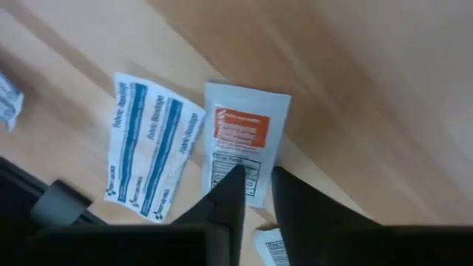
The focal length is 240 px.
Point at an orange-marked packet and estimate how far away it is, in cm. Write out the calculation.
Location: (240, 144)
Edges: (203, 139), (277, 152)
Apparent size = sqrt((277 - 203)**2 + (152 - 139)**2) = 75 px
Real size ~ 3.4 cm
Distance from the camera = focal length * real size / apparent size = 240 * 3.4 / 75 = 10.9 cm
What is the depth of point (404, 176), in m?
0.102
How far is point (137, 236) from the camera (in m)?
0.035
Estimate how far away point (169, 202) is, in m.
0.132
